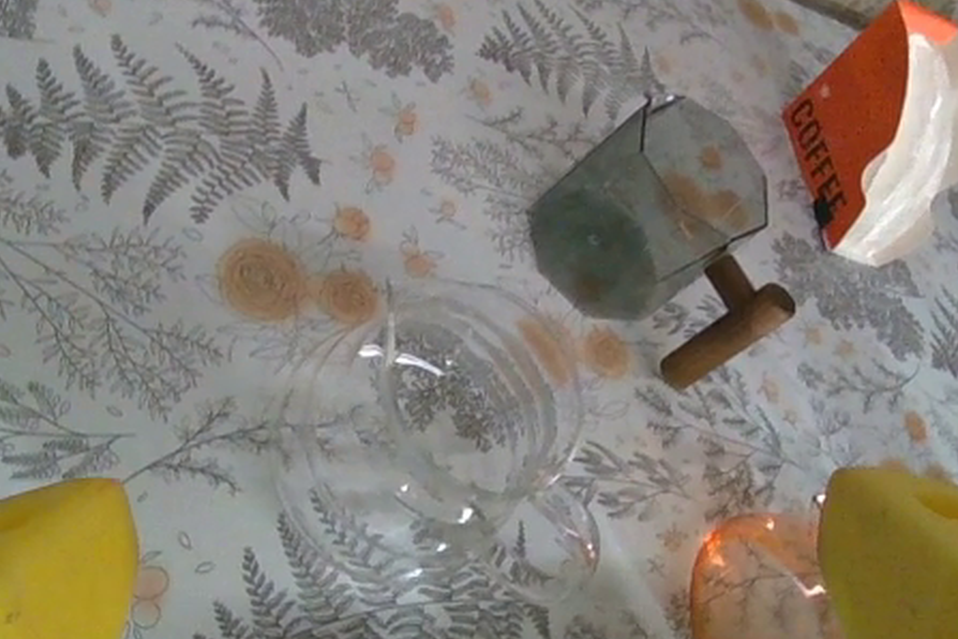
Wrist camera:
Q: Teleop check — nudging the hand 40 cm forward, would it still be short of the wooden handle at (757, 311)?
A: No.
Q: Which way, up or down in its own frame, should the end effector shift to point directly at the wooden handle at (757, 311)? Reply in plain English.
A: For pointing at the wooden handle at (757, 311), the required vertical shift in the gripper's own frame is down.
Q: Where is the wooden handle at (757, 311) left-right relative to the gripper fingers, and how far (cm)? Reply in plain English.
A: The sideways correction needed to align the end effector with the wooden handle at (757, 311) is 13.7 cm right.
